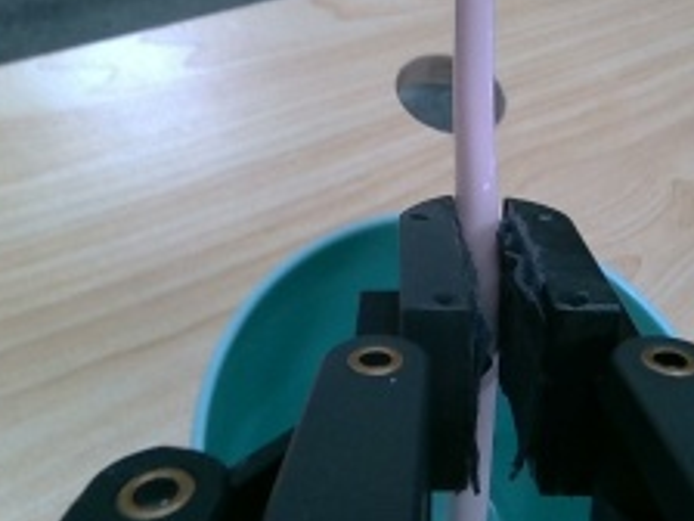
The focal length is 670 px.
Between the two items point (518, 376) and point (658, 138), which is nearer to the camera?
point (518, 376)

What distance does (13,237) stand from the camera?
0.232 m

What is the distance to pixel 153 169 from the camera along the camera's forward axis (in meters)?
0.256

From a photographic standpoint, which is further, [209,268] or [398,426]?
[209,268]

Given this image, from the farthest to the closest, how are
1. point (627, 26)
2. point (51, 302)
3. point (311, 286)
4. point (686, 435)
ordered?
point (627, 26) → point (51, 302) → point (311, 286) → point (686, 435)

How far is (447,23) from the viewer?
1.090ft

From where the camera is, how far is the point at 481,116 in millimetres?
103

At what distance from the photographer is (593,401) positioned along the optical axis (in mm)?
78

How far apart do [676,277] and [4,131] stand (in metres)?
0.261

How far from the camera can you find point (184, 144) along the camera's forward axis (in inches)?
10.45

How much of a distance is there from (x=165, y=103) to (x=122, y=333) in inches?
4.06

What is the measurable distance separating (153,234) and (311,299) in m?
0.128

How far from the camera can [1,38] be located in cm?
119.0

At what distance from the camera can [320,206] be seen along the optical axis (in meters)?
0.256

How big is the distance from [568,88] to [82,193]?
8.66 inches

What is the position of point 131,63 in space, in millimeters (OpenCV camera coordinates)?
(-88, -81, 285)

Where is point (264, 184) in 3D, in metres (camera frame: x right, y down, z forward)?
(-0.031, -0.029, 0.259)

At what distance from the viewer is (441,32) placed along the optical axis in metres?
0.328

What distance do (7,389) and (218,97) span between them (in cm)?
13.7

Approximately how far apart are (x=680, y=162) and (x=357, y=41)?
160 mm

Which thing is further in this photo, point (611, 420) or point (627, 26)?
point (627, 26)

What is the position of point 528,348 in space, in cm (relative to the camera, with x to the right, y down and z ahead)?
(2.3, 1.1, 8.4)

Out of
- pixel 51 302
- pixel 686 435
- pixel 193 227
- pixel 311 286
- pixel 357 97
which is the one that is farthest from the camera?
pixel 357 97
